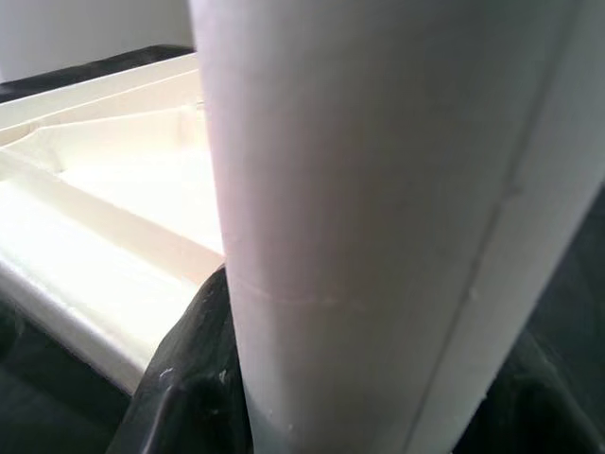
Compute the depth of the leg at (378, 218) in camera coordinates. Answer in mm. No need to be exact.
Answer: 52
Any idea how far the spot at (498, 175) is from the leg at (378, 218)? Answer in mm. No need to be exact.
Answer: 16
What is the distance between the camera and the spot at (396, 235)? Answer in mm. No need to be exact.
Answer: 53
